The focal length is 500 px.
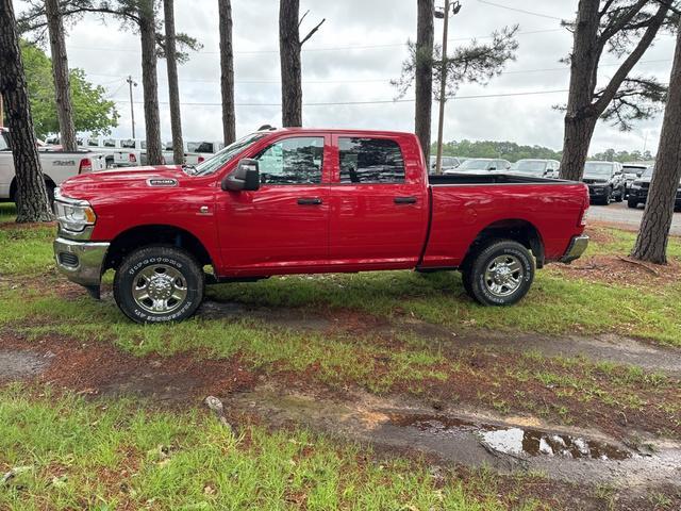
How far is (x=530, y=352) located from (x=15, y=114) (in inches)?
365

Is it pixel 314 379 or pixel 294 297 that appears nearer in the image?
pixel 314 379

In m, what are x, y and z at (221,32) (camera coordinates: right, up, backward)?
(-3.65, 6.86, -15.51)

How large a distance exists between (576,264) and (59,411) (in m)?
7.63

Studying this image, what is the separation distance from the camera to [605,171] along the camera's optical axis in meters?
21.1

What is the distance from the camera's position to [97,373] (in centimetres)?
382

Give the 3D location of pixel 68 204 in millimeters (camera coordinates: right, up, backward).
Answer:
(-2444, 454, -4531)

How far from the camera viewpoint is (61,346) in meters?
4.32

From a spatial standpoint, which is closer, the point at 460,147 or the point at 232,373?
the point at 232,373

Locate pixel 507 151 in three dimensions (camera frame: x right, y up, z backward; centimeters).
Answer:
(1469, 915, -4447)

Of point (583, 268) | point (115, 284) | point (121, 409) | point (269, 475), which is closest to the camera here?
point (269, 475)

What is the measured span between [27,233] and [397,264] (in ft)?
22.0

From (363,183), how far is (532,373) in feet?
7.90

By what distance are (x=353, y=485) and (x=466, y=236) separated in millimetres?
3523

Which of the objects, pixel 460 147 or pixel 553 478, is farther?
pixel 460 147

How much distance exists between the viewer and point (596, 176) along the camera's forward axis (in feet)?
67.7

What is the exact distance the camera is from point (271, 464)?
271cm

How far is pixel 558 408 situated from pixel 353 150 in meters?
3.05

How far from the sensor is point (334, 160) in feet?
16.8

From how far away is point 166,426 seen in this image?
9.93 ft

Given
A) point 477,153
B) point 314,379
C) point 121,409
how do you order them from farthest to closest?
point 477,153 > point 314,379 > point 121,409

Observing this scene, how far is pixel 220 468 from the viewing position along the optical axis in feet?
8.71

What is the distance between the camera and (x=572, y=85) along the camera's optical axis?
34.3 ft
